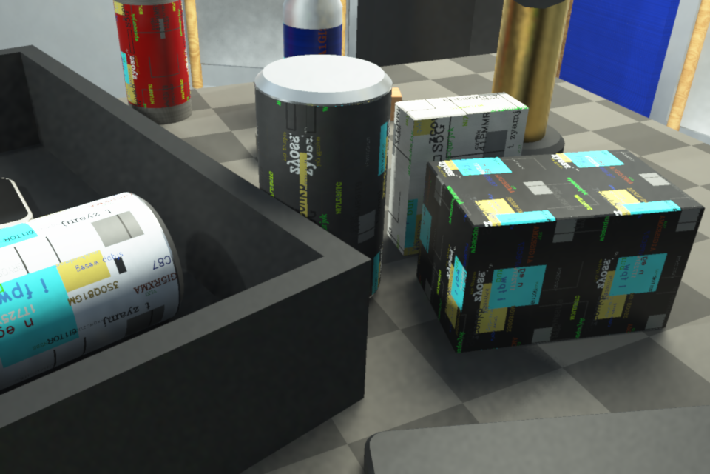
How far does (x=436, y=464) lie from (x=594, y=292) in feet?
0.42

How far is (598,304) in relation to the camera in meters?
0.34

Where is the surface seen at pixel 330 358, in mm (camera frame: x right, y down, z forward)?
(-10, 50, 283)

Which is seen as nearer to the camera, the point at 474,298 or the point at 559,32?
the point at 474,298

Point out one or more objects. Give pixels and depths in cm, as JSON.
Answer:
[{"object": "box", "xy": [552, 246], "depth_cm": 31.8}]

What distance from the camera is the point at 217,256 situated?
0.35m

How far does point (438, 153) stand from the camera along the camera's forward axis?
388 millimetres

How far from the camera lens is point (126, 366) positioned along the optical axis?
0.22 m

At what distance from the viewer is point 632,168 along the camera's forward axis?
1.182 ft

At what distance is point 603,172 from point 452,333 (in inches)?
4.51

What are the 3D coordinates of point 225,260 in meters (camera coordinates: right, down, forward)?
(-0.065, 0.012, 0.346)

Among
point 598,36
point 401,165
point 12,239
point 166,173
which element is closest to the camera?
point 12,239

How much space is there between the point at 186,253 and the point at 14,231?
0.10 metres

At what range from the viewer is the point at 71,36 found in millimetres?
2843

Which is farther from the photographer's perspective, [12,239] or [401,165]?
[401,165]

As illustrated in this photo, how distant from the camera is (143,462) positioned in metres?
0.24

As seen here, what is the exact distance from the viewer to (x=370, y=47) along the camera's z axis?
73.11 inches

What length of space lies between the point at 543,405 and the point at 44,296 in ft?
0.73
